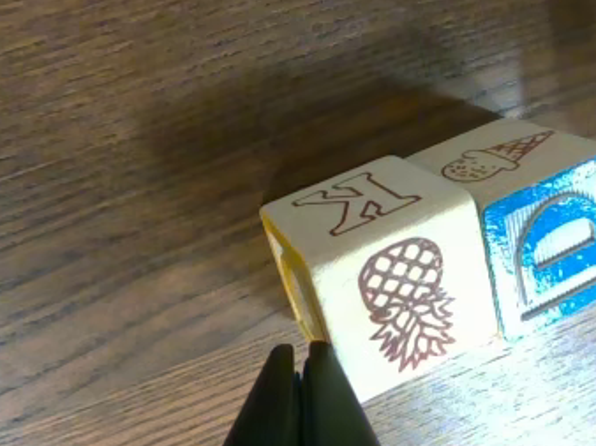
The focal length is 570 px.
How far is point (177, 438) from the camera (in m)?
0.122
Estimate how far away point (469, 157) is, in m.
0.113
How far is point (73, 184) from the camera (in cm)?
10.2
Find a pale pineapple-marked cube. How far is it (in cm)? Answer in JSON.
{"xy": [372, 233], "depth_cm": 9.2}
